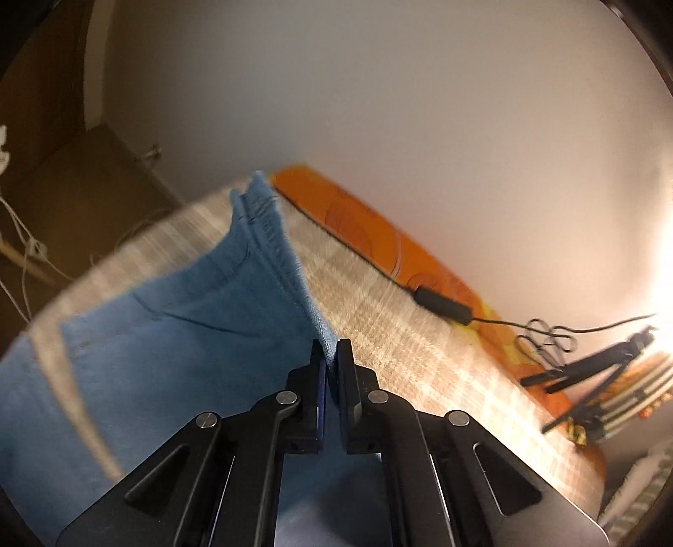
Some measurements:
- the spot at pixel column 165, row 286 to the jeans seen at column 168, row 337 straight line (millimetres): 38
- the spot at pixel column 471, row 324 / the spot at pixel column 544, row 323 distance (millimetres): 109
- the jeans seen at column 168, row 337 depth from viewpoint (millimetres): 148
